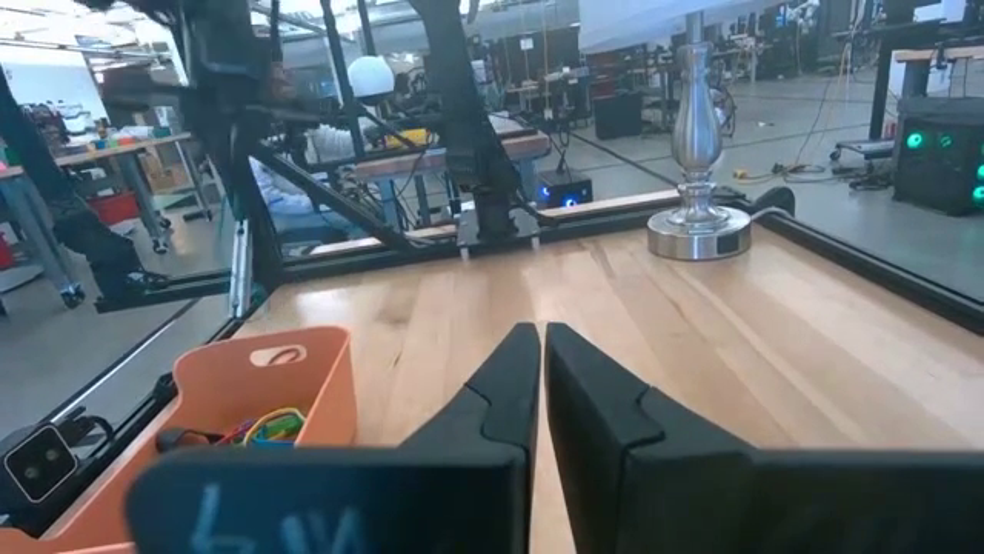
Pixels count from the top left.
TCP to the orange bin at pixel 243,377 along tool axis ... 256 mm
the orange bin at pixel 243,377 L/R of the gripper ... left
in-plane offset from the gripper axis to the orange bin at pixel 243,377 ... left by 214 mm and down by 166 mm
